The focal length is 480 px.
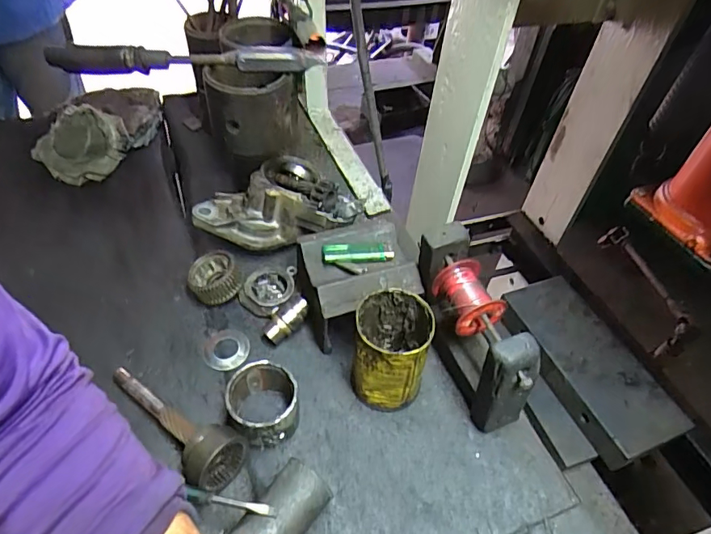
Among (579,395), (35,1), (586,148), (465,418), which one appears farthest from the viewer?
(35,1)

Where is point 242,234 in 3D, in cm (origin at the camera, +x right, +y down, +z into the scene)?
(-14.3, -4.1, 60.5)

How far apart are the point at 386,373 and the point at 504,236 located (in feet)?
2.482

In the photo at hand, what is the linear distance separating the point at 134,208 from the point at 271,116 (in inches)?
13.34

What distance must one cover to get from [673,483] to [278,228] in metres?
1.208

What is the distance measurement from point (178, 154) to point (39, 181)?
219 mm

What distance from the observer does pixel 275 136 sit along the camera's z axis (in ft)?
1.725

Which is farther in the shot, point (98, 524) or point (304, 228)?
point (304, 228)

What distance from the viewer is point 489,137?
2265 millimetres

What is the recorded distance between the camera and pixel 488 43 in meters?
0.627

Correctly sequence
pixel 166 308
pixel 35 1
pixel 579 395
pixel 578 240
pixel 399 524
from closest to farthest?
pixel 399 524 → pixel 166 308 → pixel 579 395 → pixel 35 1 → pixel 578 240

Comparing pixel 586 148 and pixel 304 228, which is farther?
pixel 586 148

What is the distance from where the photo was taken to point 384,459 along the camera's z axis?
0.470 m

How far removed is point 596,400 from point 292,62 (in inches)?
24.09

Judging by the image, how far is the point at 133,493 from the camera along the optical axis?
0.279 m

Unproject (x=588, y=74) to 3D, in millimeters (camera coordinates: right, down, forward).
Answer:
(413, -342, 848)

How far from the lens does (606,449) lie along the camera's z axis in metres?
0.668

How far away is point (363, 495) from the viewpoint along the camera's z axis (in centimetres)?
44.9

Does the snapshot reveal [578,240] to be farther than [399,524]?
Yes

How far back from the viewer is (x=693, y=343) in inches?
37.28

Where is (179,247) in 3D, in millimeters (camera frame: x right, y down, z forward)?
(-245, -28, 667)

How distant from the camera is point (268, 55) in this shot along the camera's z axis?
495 mm

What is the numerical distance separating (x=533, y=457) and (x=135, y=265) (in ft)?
1.793
